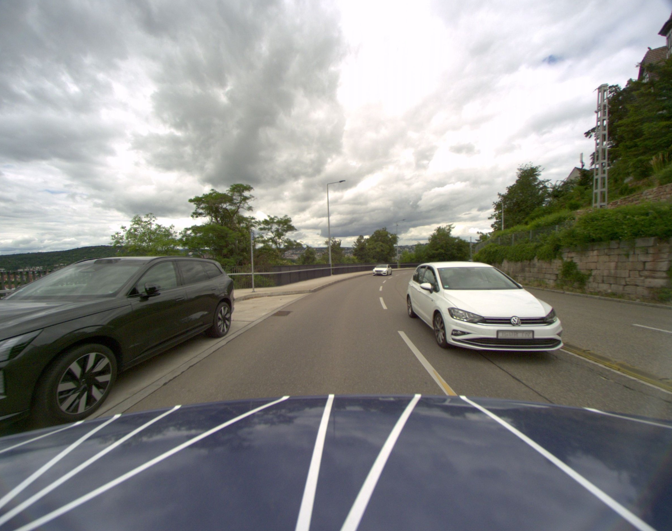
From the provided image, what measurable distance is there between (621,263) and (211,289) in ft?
48.2

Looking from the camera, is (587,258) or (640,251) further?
(587,258)

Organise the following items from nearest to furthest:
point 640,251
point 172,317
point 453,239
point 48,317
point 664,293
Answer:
point 48,317
point 172,317
point 664,293
point 640,251
point 453,239

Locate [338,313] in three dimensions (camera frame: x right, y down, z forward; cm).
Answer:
(8, 160, 857)

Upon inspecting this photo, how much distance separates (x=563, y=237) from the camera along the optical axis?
43.6ft

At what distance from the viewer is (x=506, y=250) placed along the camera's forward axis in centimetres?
2030

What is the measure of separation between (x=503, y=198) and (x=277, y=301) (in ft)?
140

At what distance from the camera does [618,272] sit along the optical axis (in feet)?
34.0

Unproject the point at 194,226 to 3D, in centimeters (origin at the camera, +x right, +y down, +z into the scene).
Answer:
(-1210, -328, 2157)

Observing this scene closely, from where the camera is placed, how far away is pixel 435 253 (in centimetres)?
7083

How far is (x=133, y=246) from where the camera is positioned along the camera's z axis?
15.8 m

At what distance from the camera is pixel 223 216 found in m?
23.6

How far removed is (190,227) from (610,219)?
26.1m

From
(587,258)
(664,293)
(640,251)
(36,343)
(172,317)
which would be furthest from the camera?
(587,258)

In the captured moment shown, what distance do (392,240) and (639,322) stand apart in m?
52.8

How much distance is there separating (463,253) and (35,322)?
8405 centimetres

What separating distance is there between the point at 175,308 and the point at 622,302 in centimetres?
1455

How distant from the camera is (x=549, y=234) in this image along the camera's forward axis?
15.5 metres

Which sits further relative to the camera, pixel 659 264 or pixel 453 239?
pixel 453 239

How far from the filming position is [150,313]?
353 centimetres

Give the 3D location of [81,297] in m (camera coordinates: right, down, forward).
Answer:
(-4.20, 0.53, 4.15)

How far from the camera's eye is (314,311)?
29.6 feet

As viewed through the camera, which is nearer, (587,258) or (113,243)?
(587,258)
